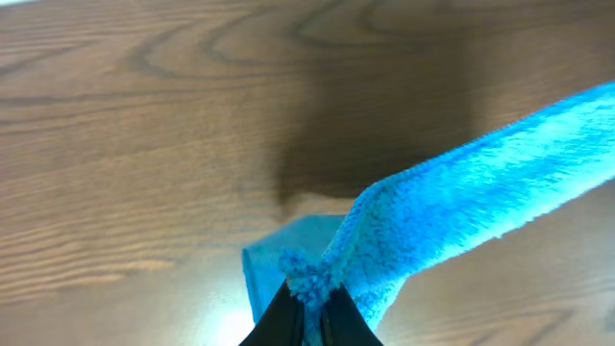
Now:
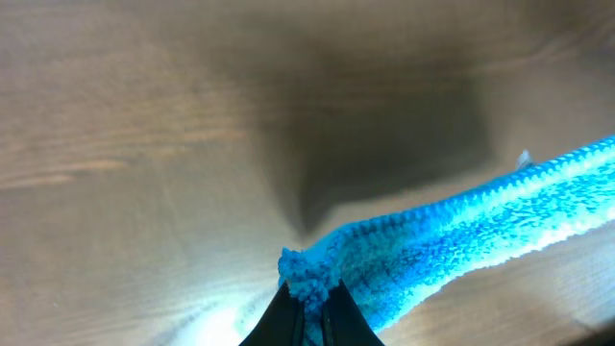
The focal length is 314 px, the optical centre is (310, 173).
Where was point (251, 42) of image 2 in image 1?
[295, 139]
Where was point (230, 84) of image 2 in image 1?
[273, 183]
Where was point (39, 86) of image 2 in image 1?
[92, 185]
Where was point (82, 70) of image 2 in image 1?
[130, 169]
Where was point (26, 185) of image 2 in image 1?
[82, 282]
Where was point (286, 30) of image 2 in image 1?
[331, 125]
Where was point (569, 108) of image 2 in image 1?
out of view
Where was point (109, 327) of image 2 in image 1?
out of view
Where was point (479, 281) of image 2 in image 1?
out of view
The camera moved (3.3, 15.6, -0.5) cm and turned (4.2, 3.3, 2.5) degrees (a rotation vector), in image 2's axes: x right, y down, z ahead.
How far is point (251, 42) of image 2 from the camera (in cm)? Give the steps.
In image 1: (295, 139)
Lens distortion: small
Corrected for the turn = (295, 139) rotated by (-4.2, -3.3, -2.5) degrees = (276, 163)
Disparity in y = 163 - 42 = 121 px
Pixels from centre = 163 - 173 = -10 px
Depth = (focal length * move down - pixels from centre * move ahead) / disparity = (314 * 15.6 - (-10) * (-0.5)) / 121 = (4898.4 - 5) / 121 = 4893.4 / 121 = 40.4 cm
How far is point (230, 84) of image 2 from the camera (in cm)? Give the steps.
In image 1: (273, 183)
Lens distortion: small
Corrected for the turn = (273, 183) rotated by (-4.2, -3.3, -2.5) degrees = (255, 208)
Disparity in y = 208 - 84 = 124 px
Pixels from centre = 208 - 173 = 35 px
Depth = (focal length * move down - pixels from centre * move ahead) / disparity = (314 * 15.6 - 35 * (-0.5)) / 124 = (4898.4 - (-17.5)) / 124 = 4915.9 / 124 = 39.6 cm
